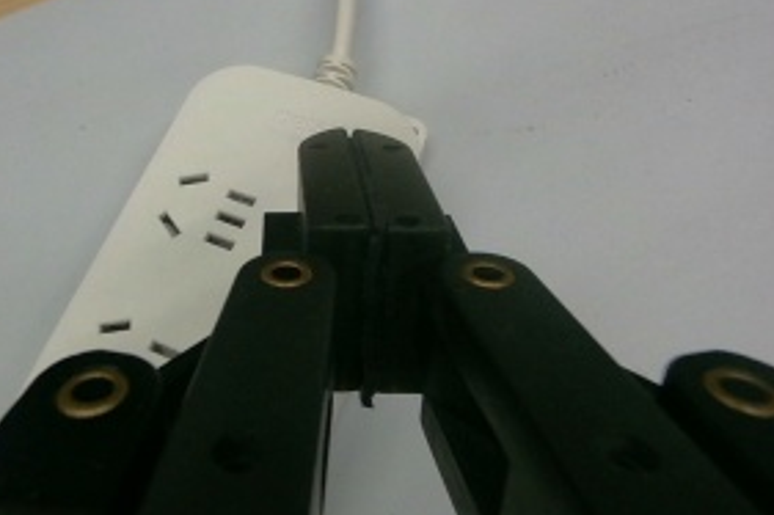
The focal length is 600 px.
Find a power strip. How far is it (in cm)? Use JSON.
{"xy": [144, 307], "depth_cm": 14.9}
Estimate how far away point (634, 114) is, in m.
0.191
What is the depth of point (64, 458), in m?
0.052
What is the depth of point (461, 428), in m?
0.072
